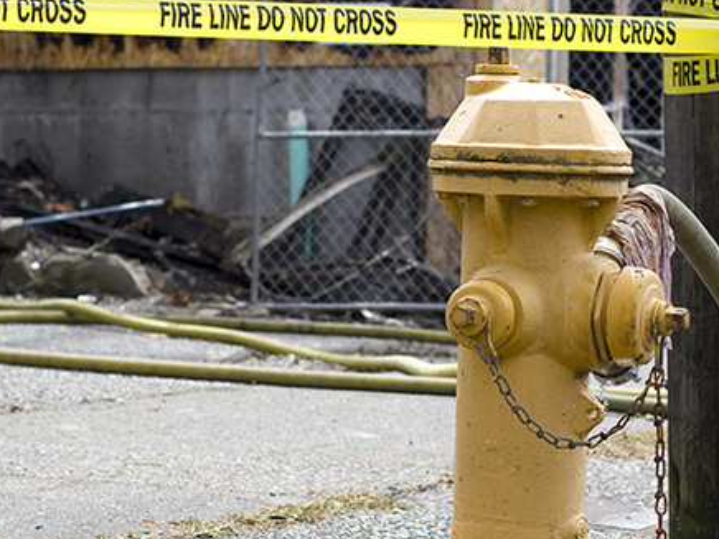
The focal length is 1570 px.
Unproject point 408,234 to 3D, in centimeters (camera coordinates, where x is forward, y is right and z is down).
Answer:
(1194, 37, -26)

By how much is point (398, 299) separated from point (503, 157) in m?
8.61

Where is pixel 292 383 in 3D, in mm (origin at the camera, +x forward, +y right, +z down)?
(7044, -298, 508)

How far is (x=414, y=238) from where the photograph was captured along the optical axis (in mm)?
12009

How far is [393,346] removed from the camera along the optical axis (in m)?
9.21

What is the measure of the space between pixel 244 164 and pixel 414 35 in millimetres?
8612

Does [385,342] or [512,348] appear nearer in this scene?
[512,348]

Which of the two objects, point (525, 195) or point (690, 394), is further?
point (690, 394)

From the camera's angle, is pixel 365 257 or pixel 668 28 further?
pixel 365 257

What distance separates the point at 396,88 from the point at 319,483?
7736mm

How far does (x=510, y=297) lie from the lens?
8.74 ft

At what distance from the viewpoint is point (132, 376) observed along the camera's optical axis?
7.42m

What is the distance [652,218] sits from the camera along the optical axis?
313cm

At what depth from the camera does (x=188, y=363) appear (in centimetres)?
733

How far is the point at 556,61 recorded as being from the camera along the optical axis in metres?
12.3

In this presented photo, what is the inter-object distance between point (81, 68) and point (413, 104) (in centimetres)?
317

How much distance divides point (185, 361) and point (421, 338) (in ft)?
6.00

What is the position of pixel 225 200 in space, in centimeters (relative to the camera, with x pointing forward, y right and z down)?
(1316, -112, -58)

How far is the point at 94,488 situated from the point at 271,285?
662cm

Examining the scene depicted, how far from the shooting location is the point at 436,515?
4565mm

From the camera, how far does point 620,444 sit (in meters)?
5.83

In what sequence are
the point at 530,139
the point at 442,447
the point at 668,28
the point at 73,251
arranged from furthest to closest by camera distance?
1. the point at 73,251
2. the point at 442,447
3. the point at 668,28
4. the point at 530,139

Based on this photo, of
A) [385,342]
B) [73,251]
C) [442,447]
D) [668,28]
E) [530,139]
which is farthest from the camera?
[73,251]
